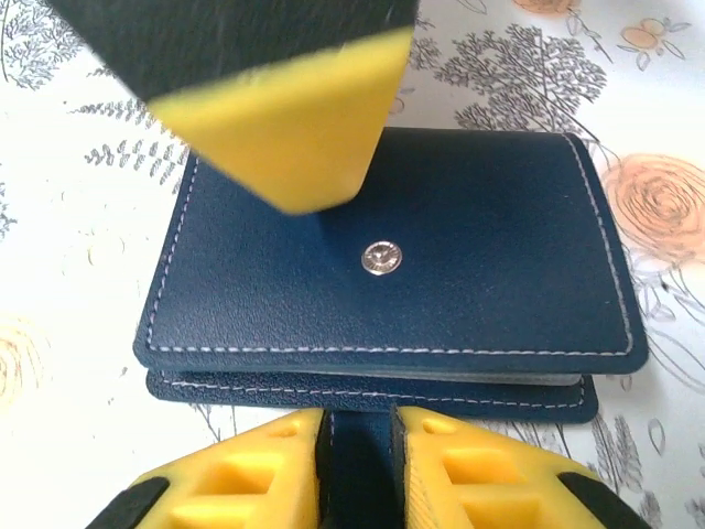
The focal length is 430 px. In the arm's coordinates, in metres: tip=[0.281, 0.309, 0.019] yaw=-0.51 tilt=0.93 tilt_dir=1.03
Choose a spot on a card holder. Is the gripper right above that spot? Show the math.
Card holder: at (508, 292)
Going straight down, the gripper lands at: (360, 430)
Gap right in the picture ≈ 0.030 m
Gap up in the picture ≈ 0.024 m
Picture right, in the arm's axes = (cos(yaw), sin(yaw)) = (cos(-0.51), sin(-0.51)) = (0.873, -0.488)
Picture up, in the arm's axes = (-sin(yaw), cos(yaw)) = (0.488, 0.873)
Move = gap right × picture right + gap up × picture up = 0.030 × (0.873, -0.488) + 0.024 × (0.488, 0.873) = (0.038, 0.006) m
New position = tip + move = (0.281, 0.309) + (0.038, 0.006) = (0.319, 0.315) m
Distance to move = √(0.038² + 0.006²) = 0.038 m
Lined up (within 0.02 m)? 0.038 ≥ 0.02, so no
